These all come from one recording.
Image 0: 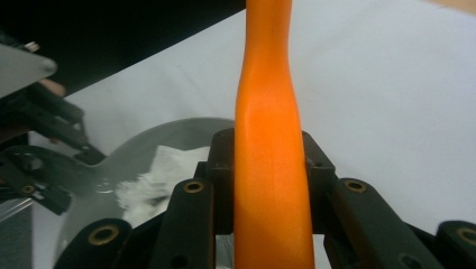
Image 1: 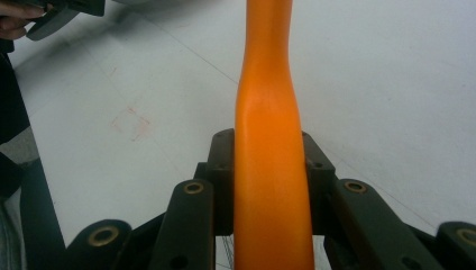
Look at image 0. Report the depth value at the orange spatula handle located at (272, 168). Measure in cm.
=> 7.6
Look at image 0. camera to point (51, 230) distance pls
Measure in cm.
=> 20.9
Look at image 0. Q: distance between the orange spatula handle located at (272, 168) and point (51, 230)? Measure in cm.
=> 22.9
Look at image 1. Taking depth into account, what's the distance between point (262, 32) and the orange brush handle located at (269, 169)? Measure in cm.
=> 5.2
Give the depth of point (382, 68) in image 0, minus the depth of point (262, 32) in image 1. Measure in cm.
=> 15.7
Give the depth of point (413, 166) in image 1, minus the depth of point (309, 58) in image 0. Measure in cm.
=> -12.5
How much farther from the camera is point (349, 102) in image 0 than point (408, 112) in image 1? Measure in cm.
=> 6.2
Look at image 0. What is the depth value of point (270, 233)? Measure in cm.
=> 6.8
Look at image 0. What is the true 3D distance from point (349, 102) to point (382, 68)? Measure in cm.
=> 5.8
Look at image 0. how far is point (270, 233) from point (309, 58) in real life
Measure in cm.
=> 25.0
